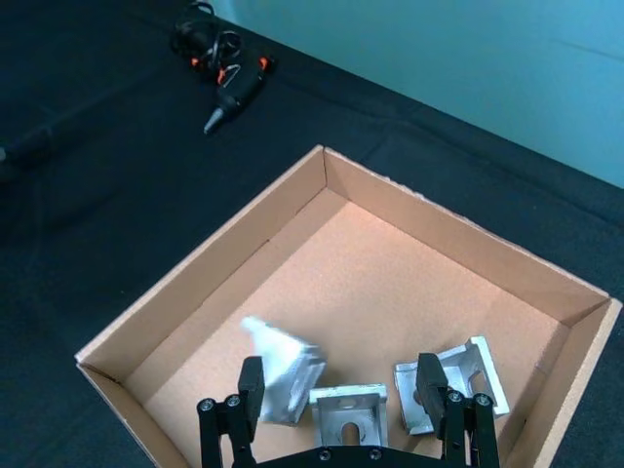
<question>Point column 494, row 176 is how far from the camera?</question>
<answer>30 centimetres.</answer>
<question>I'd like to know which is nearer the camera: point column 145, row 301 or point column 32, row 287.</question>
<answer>Point column 145, row 301.</answer>
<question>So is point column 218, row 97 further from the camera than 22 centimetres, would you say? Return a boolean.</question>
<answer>True</answer>
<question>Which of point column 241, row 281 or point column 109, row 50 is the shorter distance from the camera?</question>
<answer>Point column 241, row 281.</answer>
